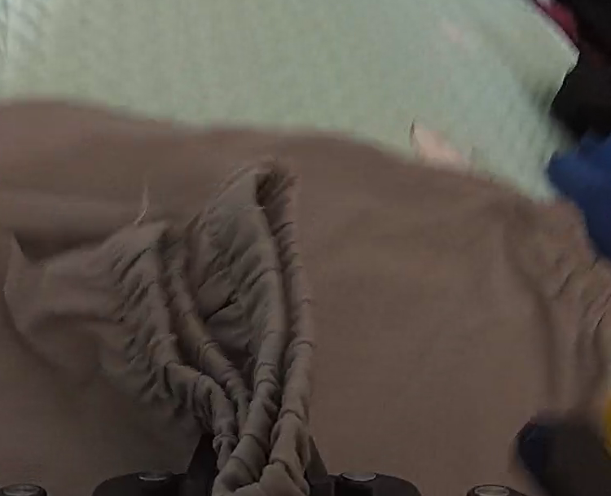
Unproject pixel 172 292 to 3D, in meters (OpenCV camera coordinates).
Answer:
(-0.033, 0.011, 0.147)

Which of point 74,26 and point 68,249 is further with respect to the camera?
point 74,26

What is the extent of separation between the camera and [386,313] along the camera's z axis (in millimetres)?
241

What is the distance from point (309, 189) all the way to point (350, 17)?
263 millimetres

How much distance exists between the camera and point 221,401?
4.74 inches

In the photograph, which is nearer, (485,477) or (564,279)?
(485,477)

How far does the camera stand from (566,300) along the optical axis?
0.304 metres

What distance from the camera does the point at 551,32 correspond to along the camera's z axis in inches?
32.86

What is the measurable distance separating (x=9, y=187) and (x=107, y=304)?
0.068 metres

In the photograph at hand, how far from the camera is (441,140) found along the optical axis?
40.9 cm

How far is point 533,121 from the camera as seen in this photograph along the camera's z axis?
537 millimetres

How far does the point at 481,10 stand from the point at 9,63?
2.020 feet

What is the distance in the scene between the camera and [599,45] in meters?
1.513

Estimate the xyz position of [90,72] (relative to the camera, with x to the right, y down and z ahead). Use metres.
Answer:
(-0.100, -0.085, 0.269)

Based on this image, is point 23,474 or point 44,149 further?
point 44,149

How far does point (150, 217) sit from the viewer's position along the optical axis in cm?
20.9

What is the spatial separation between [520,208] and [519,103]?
25.4 cm

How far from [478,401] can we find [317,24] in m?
0.300

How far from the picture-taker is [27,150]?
19.9 cm

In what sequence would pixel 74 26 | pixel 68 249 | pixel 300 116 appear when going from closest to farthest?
1. pixel 68 249
2. pixel 74 26
3. pixel 300 116

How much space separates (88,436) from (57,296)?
0.040 meters

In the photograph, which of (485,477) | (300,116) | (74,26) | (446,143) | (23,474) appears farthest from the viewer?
(446,143)

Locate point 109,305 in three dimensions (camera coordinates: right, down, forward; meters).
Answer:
(-0.051, 0.014, 0.153)
